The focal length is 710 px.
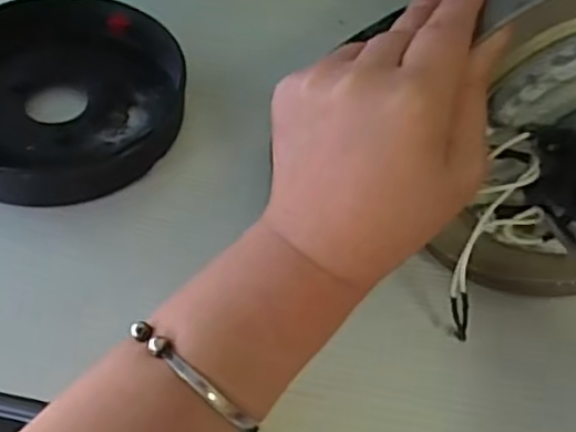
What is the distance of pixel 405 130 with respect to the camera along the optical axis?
9.57 inches

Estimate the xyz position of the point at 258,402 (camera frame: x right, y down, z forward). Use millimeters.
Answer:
(-11, 69, 263)

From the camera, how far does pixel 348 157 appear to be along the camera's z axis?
0.833 ft

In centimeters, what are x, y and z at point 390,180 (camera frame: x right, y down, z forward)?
(3.4, -1.2, 25.1)

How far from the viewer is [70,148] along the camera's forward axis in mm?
385

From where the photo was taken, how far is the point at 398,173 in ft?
0.819

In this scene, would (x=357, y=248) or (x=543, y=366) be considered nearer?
(x=357, y=248)

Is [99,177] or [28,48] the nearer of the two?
[99,177]

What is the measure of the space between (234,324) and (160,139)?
0.581 feet

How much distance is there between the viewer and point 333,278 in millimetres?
267

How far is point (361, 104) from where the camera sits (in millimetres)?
246

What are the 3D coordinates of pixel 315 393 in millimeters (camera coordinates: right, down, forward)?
(11, 79, 318)

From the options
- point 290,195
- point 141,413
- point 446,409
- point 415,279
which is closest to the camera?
point 141,413

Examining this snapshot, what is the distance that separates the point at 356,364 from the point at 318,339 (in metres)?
0.065

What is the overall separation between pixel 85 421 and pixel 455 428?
16.0 centimetres

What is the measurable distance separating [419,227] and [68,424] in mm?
147

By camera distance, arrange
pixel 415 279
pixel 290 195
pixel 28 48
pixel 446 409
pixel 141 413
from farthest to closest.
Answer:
pixel 28 48
pixel 415 279
pixel 446 409
pixel 290 195
pixel 141 413

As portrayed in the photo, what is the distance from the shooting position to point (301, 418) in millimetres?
310

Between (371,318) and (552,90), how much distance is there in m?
0.127

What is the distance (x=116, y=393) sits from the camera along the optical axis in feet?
0.840

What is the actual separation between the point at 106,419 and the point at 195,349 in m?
0.041

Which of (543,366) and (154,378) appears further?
(543,366)

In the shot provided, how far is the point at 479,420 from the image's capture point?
317 mm
